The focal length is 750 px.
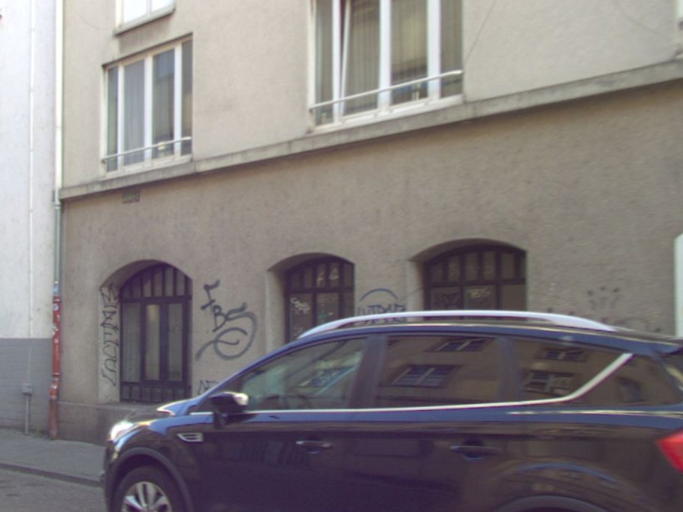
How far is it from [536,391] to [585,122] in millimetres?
3709

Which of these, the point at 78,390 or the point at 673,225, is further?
the point at 78,390

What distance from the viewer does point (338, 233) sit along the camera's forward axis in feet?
26.3

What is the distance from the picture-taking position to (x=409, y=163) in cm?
765

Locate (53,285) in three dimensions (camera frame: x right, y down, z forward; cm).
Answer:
(-407, 38, 1016)

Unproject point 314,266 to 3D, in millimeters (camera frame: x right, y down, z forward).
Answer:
(-326, 113, 8596)

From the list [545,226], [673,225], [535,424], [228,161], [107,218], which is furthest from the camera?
[107,218]

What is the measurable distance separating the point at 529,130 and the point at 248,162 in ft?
9.88

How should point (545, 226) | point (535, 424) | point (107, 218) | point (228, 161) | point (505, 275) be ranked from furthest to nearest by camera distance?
point (107, 218) > point (228, 161) > point (505, 275) > point (545, 226) > point (535, 424)

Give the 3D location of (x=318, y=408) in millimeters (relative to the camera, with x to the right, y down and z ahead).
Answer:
(-135, 844, 4291)

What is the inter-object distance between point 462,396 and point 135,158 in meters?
7.08

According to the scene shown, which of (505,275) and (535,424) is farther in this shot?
(505,275)

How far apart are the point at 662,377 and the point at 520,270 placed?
3834mm

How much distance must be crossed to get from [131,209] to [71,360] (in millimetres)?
2305

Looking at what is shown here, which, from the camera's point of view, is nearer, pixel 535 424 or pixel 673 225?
pixel 535 424

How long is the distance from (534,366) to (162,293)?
672 centimetres

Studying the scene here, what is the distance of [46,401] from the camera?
10158 millimetres

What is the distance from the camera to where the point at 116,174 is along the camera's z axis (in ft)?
32.5

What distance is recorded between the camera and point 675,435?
135 inches

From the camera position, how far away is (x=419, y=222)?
755cm

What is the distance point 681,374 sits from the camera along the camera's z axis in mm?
3668

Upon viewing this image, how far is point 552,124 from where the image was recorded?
7.09m

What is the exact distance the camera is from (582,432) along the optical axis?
3.66 m
